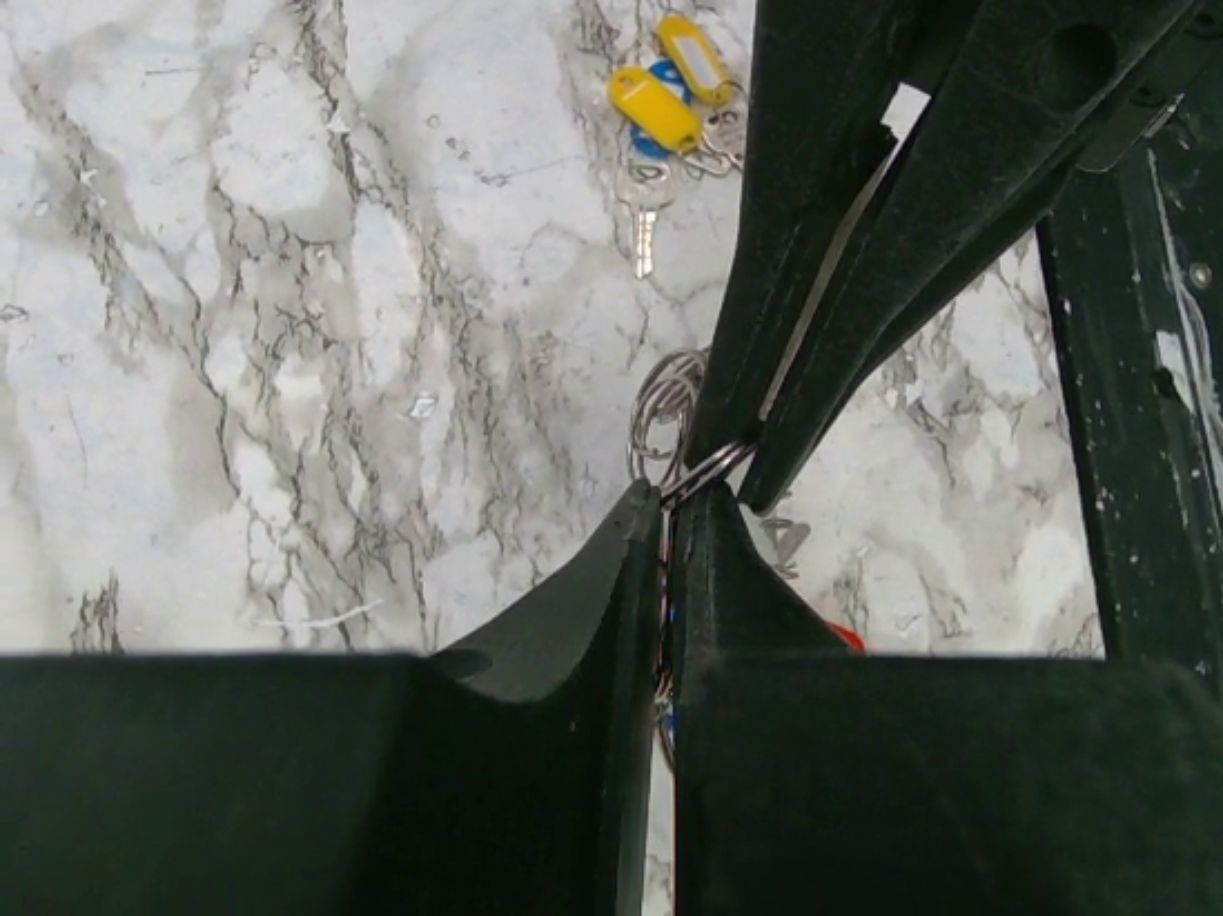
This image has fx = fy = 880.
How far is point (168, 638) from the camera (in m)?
0.29
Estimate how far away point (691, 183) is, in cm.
37.9
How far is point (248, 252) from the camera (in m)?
0.33
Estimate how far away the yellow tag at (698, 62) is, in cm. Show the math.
Physical size ≈ 4.9 cm
Opposite edges: (667, 15), (725, 103)
Size in the image = √((725 - 667)² + (103 - 15)²) = 105 px
Depth = focal length × physical size / size in the image = 880 × 4.9 / 105 = 41.1 cm
